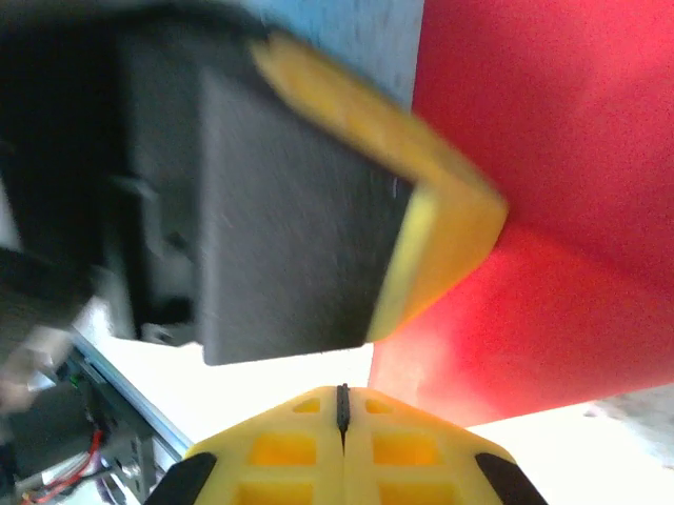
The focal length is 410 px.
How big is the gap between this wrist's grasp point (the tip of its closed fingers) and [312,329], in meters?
0.025

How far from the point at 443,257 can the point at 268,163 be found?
0.038 meters

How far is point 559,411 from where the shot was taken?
10.0 cm

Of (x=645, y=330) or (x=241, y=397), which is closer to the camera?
(x=645, y=330)

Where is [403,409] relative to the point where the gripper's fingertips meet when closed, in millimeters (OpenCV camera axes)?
(11, -6, -16)

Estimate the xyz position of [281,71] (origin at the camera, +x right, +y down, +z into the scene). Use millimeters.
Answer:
(-10, -32, 70)

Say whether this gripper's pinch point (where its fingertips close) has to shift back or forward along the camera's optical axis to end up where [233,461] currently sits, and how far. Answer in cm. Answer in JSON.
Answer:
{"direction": "back", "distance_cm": 3.2}

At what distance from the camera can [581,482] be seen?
0.326 ft

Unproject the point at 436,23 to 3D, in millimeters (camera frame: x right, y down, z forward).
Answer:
(25, -58, 102)

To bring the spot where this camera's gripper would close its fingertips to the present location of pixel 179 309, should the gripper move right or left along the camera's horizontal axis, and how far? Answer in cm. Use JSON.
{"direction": "left", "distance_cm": 3.7}

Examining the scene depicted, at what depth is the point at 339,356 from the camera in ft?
0.484

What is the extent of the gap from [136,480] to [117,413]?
0.053m

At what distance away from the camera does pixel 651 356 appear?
8.5 centimetres

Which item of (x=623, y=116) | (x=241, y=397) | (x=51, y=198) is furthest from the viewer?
(x=241, y=397)

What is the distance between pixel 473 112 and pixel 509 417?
0.080 m

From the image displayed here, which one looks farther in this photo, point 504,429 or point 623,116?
point 504,429

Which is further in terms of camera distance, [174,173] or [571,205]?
[571,205]

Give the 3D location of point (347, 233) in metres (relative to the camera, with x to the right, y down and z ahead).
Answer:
(0.001, -0.004, 0.068)

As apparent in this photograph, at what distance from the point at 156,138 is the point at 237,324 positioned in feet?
0.119

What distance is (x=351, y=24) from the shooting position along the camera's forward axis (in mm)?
120

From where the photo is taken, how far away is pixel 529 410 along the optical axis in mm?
105

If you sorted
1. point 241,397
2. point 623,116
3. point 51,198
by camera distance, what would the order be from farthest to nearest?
1. point 241,397
2. point 623,116
3. point 51,198

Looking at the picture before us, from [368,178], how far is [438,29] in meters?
0.064

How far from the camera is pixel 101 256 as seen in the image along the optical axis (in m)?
0.078

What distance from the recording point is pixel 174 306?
0.303 feet

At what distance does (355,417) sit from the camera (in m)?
0.075

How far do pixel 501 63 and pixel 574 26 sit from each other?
1.5 centimetres
